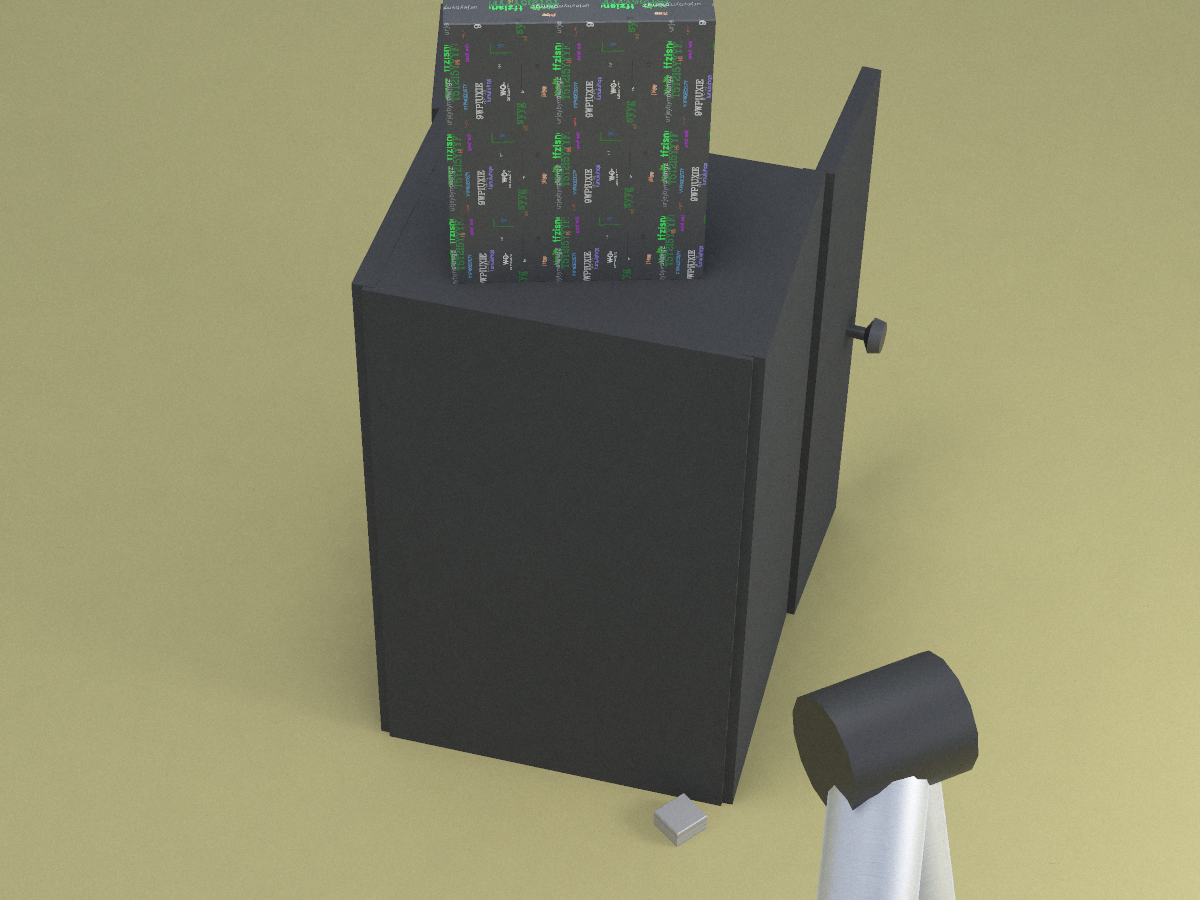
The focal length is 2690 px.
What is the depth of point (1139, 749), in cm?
202.5
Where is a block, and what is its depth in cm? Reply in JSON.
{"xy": [680, 820], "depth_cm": 195.1}
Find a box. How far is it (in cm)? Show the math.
Location: (578, 138)
Edge pixels: (447, 141), (709, 141)
Size in pixels = 709 − 447 = 262 px
Real size ≈ 16.1 cm
Distance from the camera = focal length × real size ÷ size in pixels = 2690 × 16.1 ÷ 262 = 165.3 cm
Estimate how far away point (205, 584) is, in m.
2.135
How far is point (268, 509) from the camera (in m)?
2.196
